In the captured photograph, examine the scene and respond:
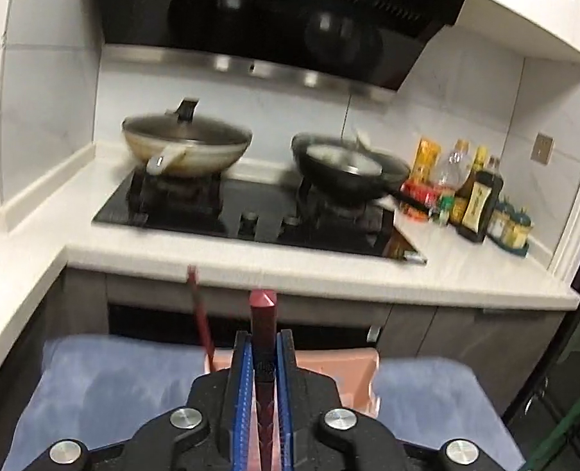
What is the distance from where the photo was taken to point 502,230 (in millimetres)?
1186

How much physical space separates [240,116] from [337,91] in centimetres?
31.8

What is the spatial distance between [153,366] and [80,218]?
1.354 ft

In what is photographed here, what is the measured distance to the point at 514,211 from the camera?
1.166m

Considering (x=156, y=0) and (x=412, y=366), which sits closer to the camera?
(x=412, y=366)

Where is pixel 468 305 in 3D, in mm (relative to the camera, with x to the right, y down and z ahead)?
(420, 164, 852)

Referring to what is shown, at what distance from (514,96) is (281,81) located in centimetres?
89.6

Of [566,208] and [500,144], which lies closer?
[566,208]

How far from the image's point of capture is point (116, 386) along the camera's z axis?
1.520ft

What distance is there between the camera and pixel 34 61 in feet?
2.038

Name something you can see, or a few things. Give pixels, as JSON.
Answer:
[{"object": "red chopstick", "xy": [263, 330]}]

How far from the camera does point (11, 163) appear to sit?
2.037ft

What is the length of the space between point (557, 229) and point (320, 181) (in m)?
0.793

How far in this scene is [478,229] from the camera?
3.668ft

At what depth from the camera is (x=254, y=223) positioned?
2.825ft

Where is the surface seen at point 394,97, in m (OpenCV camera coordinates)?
(0.349, -0.454, 1.221)

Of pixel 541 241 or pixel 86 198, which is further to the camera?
pixel 541 241

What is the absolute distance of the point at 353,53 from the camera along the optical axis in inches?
40.41
